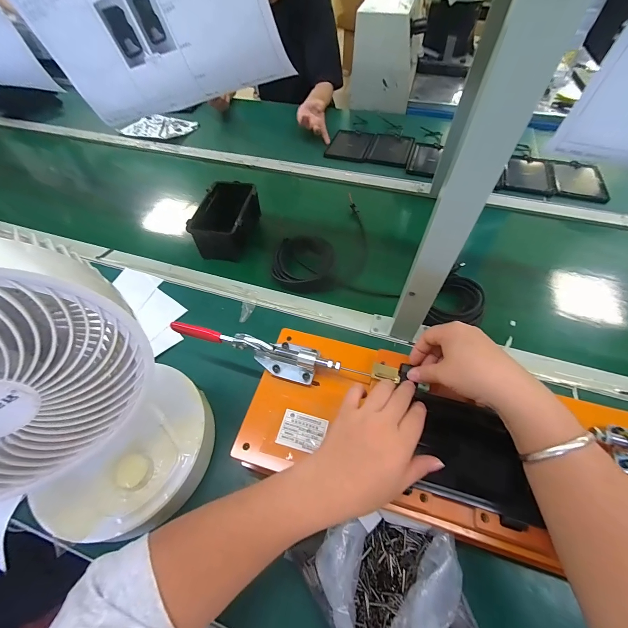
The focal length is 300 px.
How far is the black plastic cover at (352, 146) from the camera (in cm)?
91.0
